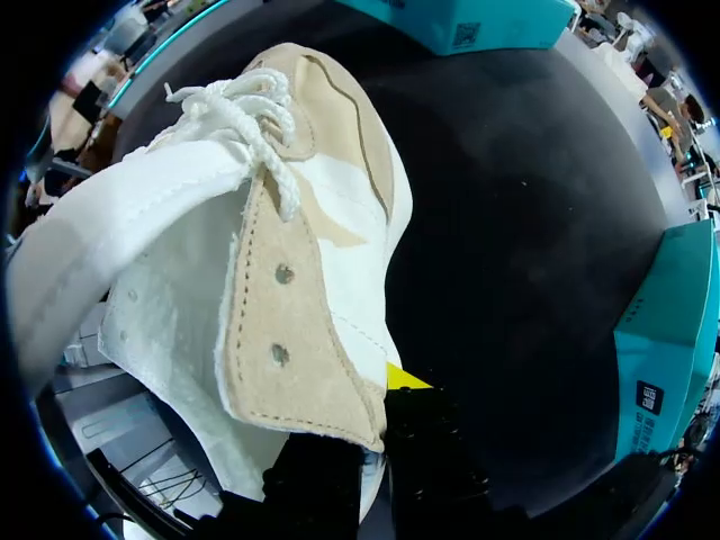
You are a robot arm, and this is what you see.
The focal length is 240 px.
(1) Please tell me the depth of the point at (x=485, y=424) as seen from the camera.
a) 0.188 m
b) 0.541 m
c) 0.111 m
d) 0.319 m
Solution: a)
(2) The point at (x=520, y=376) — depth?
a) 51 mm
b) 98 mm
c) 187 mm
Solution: c)
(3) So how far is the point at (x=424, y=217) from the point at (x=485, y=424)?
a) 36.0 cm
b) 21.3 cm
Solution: b)
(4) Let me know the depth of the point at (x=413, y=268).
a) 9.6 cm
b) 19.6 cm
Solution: b)
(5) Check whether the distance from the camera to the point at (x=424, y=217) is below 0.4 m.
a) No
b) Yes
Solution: b)
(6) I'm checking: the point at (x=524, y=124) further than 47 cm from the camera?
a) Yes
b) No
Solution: b)
